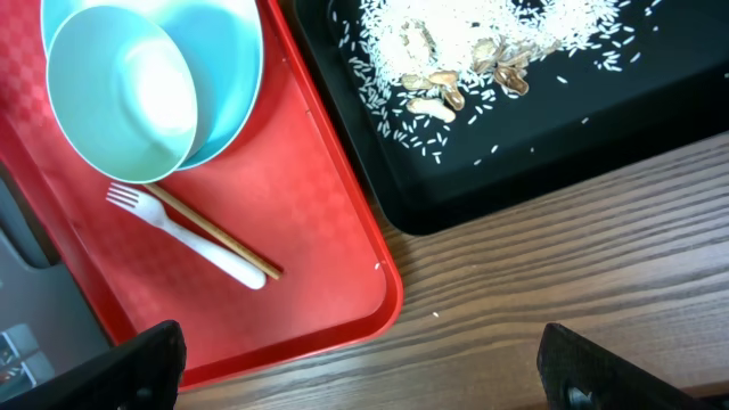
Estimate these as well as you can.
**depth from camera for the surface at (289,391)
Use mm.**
Looks like 363 millimeters.

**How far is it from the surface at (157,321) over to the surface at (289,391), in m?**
Roughly 0.151 meters.

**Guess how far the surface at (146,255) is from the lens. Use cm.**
Estimated at 35.1 centimeters.

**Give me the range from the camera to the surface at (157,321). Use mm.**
I'd say 371 millimeters.

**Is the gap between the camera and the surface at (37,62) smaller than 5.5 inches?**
no

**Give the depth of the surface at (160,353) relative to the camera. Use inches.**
Roughly 3.3 inches.

